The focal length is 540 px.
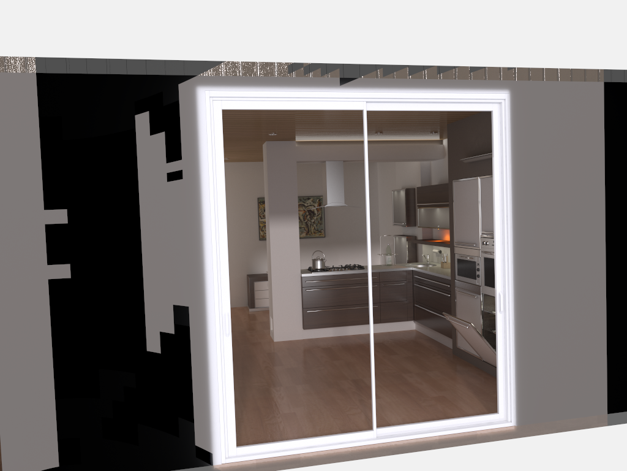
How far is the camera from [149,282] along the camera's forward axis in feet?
12.1

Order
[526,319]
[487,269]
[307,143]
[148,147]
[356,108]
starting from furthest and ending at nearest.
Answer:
[307,143] > [487,269] > [526,319] > [356,108] > [148,147]

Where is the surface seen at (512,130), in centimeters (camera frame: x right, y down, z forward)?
(153, -81, 419)

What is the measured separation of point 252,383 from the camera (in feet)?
18.4

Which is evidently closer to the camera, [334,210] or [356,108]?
[356,108]

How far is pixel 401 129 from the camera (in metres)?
6.62

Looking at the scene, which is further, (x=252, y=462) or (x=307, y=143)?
(x=307, y=143)

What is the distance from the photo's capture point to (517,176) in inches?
166

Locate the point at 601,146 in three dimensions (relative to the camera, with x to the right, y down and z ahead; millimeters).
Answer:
(2315, -716, 4364)

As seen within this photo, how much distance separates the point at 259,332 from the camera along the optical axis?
795 centimetres

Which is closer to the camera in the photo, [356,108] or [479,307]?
[356,108]

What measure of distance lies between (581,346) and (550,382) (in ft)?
1.28

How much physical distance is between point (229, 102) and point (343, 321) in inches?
172

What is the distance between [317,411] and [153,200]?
237cm

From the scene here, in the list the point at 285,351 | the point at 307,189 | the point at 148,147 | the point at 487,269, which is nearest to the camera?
the point at 148,147

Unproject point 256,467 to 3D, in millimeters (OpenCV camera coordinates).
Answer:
(-408, 1649, 3874)

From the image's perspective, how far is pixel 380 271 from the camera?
7567 mm

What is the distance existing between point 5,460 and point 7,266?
1261 mm

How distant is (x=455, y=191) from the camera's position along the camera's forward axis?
622 centimetres

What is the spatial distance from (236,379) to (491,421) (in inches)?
104

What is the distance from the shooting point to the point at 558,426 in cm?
438

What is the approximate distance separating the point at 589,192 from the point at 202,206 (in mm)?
3047

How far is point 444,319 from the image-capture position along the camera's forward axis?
6727 mm
